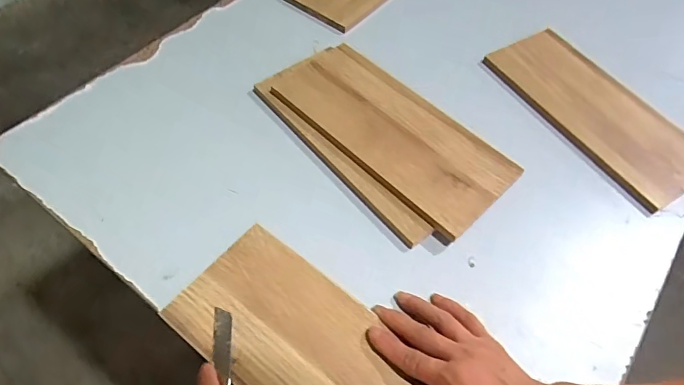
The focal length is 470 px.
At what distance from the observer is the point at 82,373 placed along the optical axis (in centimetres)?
127.1

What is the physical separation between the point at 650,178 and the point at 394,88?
0.325 meters

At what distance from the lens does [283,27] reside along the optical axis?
0.738 m

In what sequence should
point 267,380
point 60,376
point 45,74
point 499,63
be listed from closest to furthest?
point 267,380, point 499,63, point 60,376, point 45,74

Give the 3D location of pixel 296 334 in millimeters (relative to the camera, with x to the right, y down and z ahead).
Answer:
(-42, 131, 436)

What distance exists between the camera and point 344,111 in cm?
58.0

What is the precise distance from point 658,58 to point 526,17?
52.1 centimetres

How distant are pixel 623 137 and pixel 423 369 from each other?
41.1 centimetres

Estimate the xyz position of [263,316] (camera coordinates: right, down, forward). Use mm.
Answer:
(-74, 116, 445)

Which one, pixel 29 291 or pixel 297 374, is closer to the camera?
pixel 297 374

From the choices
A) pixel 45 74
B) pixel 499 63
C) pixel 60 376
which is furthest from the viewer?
pixel 45 74

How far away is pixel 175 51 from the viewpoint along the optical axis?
68.7 cm

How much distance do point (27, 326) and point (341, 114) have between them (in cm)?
127.7

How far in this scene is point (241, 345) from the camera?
430 millimetres

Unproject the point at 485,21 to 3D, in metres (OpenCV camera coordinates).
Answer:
(0.366, -0.436, 1.203)

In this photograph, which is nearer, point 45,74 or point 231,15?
point 231,15

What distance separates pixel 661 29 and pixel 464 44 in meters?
0.567

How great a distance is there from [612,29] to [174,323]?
1363mm

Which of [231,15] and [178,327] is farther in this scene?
[231,15]

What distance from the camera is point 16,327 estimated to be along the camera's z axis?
1.351 meters

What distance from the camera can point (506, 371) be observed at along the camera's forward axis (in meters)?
0.395

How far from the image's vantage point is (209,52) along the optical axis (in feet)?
2.327

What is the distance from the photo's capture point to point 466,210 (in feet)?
1.675
